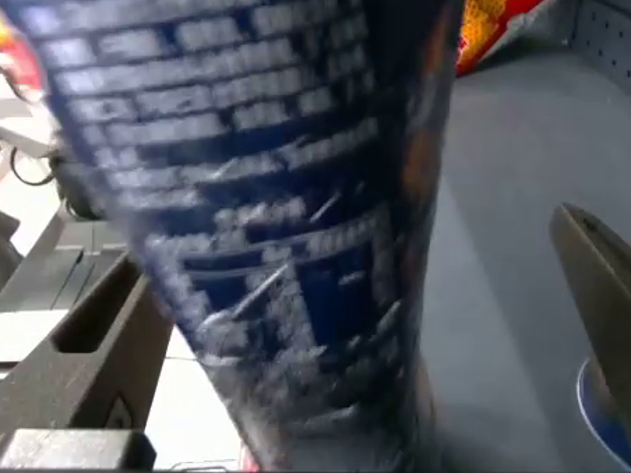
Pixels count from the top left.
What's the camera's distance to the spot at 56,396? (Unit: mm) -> The spot at 56,396 appears at a camera distance of 75 millimetres.
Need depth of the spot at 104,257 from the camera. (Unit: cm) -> The spot at 104,257 is at a depth of 46.2 centimetres.
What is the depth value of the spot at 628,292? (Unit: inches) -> From the viewpoint of this photo, the spot at 628,292 is 3.5 inches away.
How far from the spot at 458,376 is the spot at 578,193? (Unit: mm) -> Taking depth into account, the spot at 578,193 and the spot at 458,376 are 153 millimetres apart.
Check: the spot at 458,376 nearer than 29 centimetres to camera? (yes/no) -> yes
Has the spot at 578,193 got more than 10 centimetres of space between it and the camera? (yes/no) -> yes
